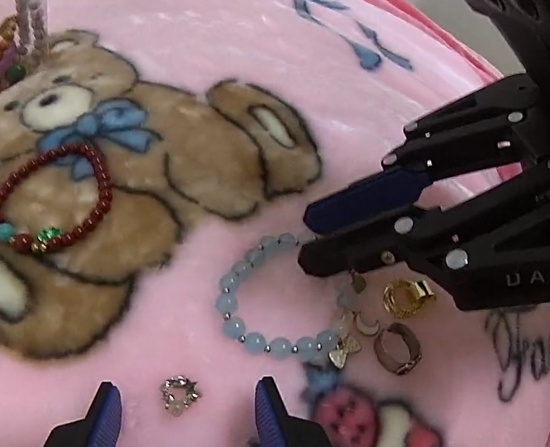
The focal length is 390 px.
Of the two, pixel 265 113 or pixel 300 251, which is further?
pixel 265 113

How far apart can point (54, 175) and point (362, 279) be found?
14.3 centimetres

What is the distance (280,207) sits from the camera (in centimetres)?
17.6

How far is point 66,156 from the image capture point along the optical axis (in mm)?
160

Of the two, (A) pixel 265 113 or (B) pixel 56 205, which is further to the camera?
(A) pixel 265 113

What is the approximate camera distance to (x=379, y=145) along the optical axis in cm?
22.6

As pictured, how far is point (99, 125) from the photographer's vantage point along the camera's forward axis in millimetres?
176

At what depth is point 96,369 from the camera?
0.360ft

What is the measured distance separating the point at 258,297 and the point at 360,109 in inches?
6.25

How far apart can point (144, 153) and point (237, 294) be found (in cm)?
8.1

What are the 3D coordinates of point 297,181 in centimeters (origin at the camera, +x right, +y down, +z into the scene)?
(1.1, -2.1, 18.9)

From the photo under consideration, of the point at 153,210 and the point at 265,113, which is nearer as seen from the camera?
the point at 153,210

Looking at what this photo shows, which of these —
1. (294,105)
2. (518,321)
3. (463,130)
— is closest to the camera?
(463,130)

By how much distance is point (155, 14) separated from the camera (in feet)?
0.88

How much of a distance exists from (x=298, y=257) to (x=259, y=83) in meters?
0.12

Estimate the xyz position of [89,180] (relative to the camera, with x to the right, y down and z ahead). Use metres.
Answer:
(-0.080, -0.021, 0.155)

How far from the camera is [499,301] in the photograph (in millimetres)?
96

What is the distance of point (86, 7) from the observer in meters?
0.26

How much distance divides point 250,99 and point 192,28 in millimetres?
97

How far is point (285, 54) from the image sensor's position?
264 millimetres

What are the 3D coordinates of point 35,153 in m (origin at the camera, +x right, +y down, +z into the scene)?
(-0.111, -0.038, 0.157)

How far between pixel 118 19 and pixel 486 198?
0.28 meters

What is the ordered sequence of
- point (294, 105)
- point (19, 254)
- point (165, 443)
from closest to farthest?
1. point (165, 443)
2. point (19, 254)
3. point (294, 105)
